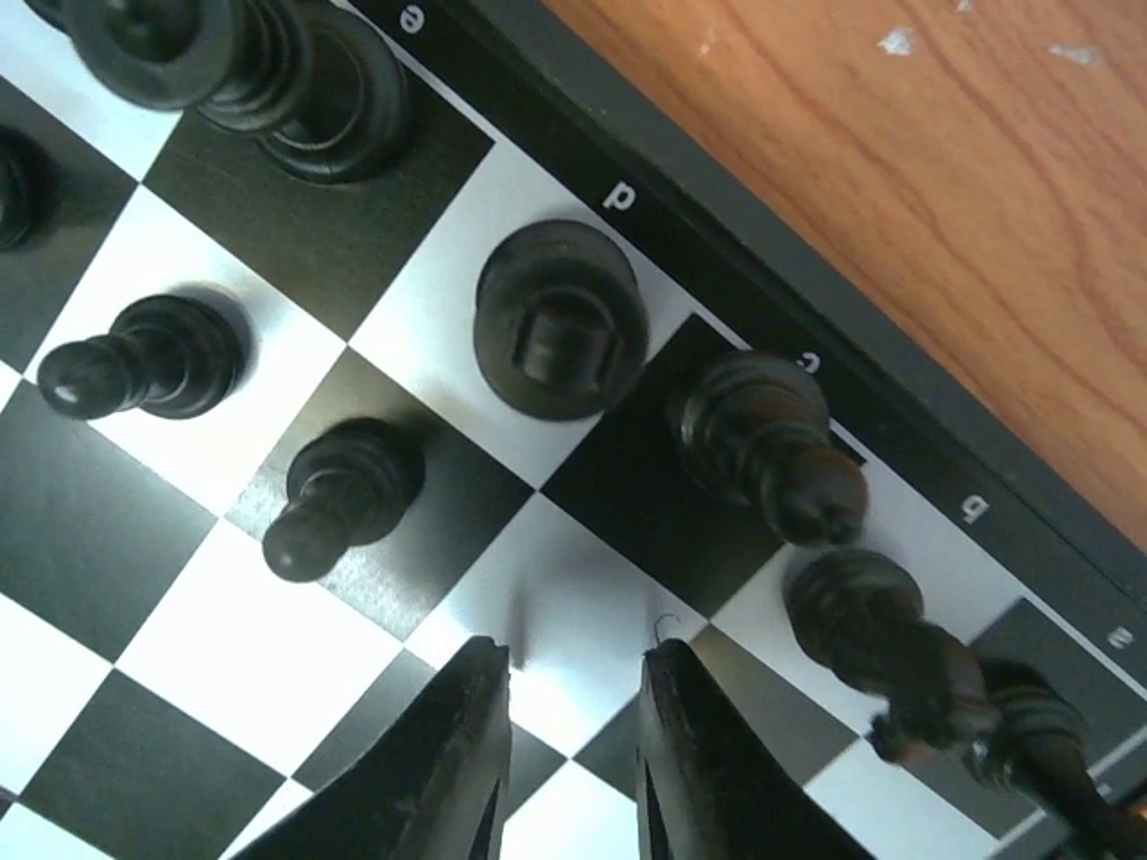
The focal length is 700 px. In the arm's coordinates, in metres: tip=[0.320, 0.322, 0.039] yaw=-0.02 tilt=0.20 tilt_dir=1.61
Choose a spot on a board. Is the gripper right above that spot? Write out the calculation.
Board: pixel (189, 694)
Where the gripper would land: (583, 649)
Error right in the image ~ -0.059 m
Error up in the image ~ -0.009 m
Image right, in the arm's axes = (cos(yaw), sin(yaw)) = (cos(-0.02), sin(-0.02)) = (1.000, -0.020)
Image up, in the arm's axes = (-sin(yaw), cos(yaw)) = (0.020, 1.000)
Move = error right * image right + error up * image up = -0.059 * (1.000, -0.020) + (-0.009) * (0.020, 1.000) = (-0.059, -0.008) m
Target = tip + move = (0.320, 0.322) + (-0.059, -0.008) = (0.261, 0.314) m
Length of the move = sqrt((-0.059)**2 + (-0.008)**2) = 0.060 m
Lined up (within 0.02 m)? 0.060 >= 0.02, so no
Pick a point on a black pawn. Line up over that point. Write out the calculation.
Black pawn: pixel (355, 479)
Where the gripper would land: (583, 649)
Error right in the image ~ -0.028 m
Error up in the image ~ 0.028 m
Image right, in the arm's axes = (cos(yaw), sin(yaw)) = (cos(-0.02), sin(-0.02)) = (1.000, -0.020)
Image up, in the arm's axes = (-sin(yaw), cos(yaw)) = (0.020, 1.000)
Move = error right * image right + error up * image up = -0.028 * (1.000, -0.020) + 0.028 * (0.020, 1.000) = (-0.027, 0.029) m
Target = tip + move = (0.320, 0.322) + (-0.027, 0.029) = (0.293, 0.351) m
Length of the move = sqrt((-0.027)**2 + 0.029**2) = 0.040 m
Lined up already (within 0.02 m)? 0.040 >= 0.02, so no
